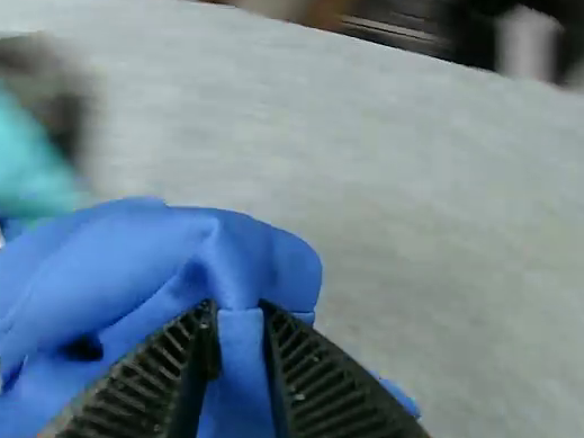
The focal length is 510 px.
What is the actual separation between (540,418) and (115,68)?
423mm

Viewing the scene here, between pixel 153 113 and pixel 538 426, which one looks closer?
pixel 538 426

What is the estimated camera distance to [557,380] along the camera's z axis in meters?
0.37

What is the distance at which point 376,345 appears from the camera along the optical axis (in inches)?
14.43

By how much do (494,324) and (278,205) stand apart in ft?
0.59

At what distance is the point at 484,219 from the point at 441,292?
73 millimetres

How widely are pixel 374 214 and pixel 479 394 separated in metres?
0.15

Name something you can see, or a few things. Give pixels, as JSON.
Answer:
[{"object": "blue shirt", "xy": [104, 270]}]

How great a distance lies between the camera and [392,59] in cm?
46.7

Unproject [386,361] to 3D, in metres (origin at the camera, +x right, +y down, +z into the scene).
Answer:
(0.066, 0.100, 0.362)

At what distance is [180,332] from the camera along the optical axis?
0.12m

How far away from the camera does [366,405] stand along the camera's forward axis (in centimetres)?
9.2

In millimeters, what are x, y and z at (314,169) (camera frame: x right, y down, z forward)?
(18, -40, 416)

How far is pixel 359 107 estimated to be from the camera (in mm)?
444

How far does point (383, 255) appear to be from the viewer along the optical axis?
394mm

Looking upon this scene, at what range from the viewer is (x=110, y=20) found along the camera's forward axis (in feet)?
1.49

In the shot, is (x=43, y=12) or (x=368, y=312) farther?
(x=43, y=12)
